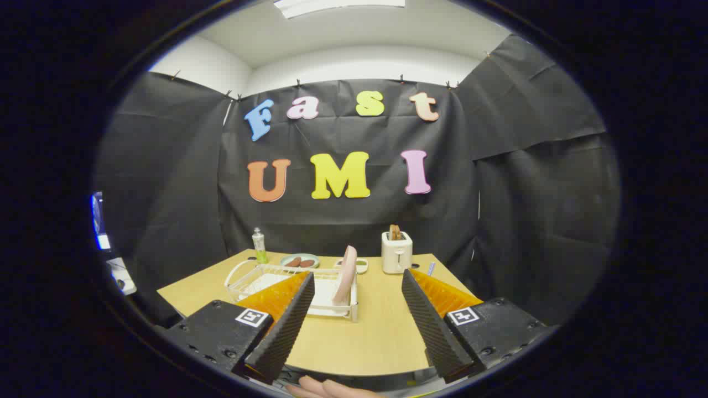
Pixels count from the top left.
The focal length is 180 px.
**Question:** Does the point at <480, 162> fall at a range of less than 150 centimetres from the camera?
[1] Yes
[2] No
**Answer:** 1

**Question:** Can you tell how far the wooden counter located at <381, 331> is from the camera?
[1] 13.4 centimetres
[2] 31.3 centimetres
[3] 20.4 centimetres
**Answer:** 2

**Question:** Work out how far the dish rack located at <260, 279> is from the camera's viewpoint.
[1] 211.9 centimetres
[2] 108.9 centimetres
[3] 56.0 centimetres
[4] 28.8 centimetres
**Answer:** 3

**Question:** Can you measure the point at <354, 320> to the dish rack located at <260, 279>?
[1] 42.5 centimetres
[2] 88.4 centimetres
**Answer:** 1

**Question:** Give me the range from the camera to the point at <300, 105>.
[1] 100.1 centimetres
[2] 179.7 centimetres
**Answer:** 1

**Question:** How far is the point at <480, 162> away from the wooden counter located at <381, 331>?
[1] 111.7 centimetres
[2] 78.1 centimetres
[3] 159.9 centimetres
[4] 54.6 centimetres
**Answer:** 1

**Question:** Which sits closer to the camera, the point at <354, 320> or the point at <405, 156>, in this frame?
[1] the point at <354, 320>
[2] the point at <405, 156>
**Answer:** 1

